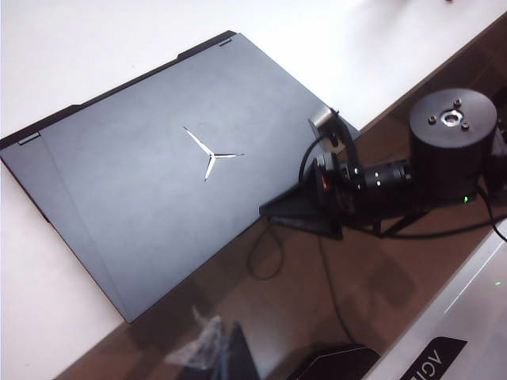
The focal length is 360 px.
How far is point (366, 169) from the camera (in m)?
0.352
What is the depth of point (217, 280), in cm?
113.7
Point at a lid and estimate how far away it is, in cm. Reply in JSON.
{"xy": [159, 182], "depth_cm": 40.8}
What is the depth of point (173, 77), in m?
0.492
